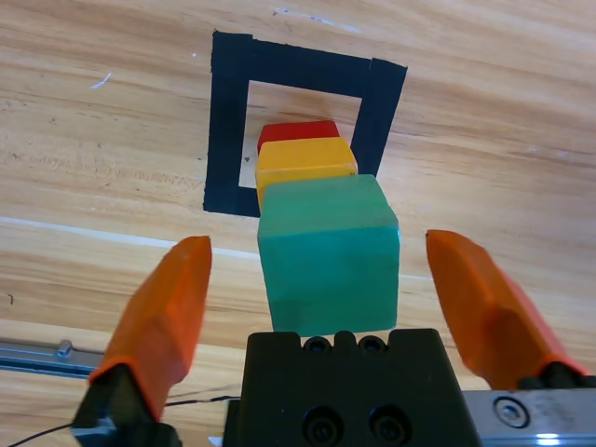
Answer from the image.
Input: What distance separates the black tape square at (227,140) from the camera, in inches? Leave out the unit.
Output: 8.3
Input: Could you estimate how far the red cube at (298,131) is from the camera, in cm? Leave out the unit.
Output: 19.0
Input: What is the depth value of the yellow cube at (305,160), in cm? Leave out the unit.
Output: 14.5
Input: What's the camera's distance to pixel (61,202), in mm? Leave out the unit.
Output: 231
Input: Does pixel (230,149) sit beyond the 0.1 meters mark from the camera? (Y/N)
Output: Y
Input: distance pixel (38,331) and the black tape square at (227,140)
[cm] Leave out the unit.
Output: 22.0
